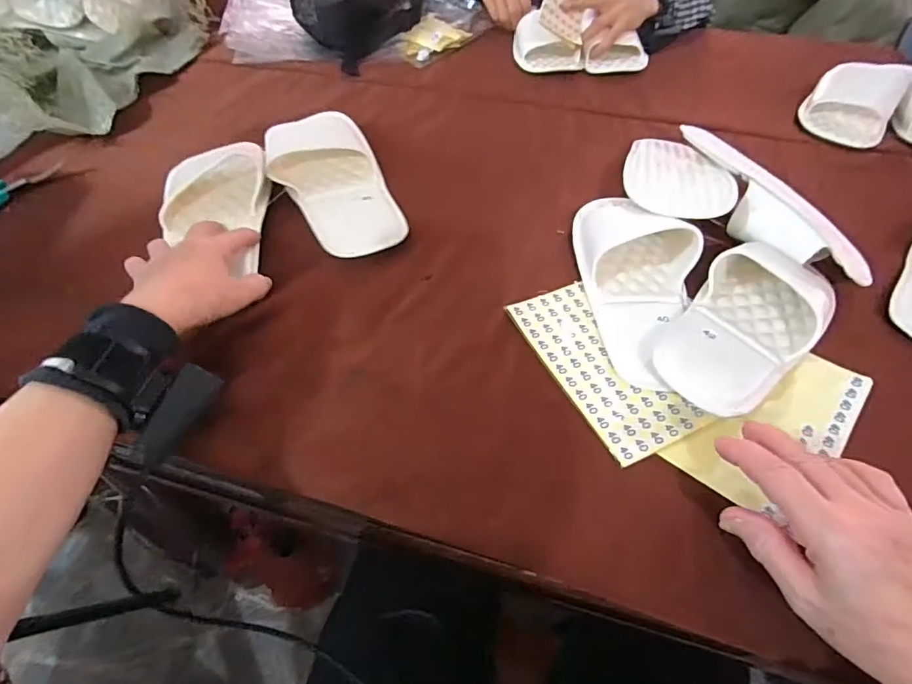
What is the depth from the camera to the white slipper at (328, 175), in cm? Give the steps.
Opposite edges: (299, 119), (366, 255)
Actual size parallel to the image plane ≈ 16.3 cm
Size in pixels = √((366 - 299)² + (255 - 119)²) = 152 px
Focal length ≈ 490 px
Distance = focal length × actual size / size in pixels = 490 × 16.3 / 152 = 52.5 cm
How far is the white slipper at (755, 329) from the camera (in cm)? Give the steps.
Opposite edges: (795, 260), (686, 401)
Actual size parallel to the image plane ≈ 14.5 cm
Size in pixels = √((795 - 686)² + (401 - 260)²) = 178 px
Distance = focal length × actual size / size in pixels = 490 × 14.5 / 178 = 39.9 cm
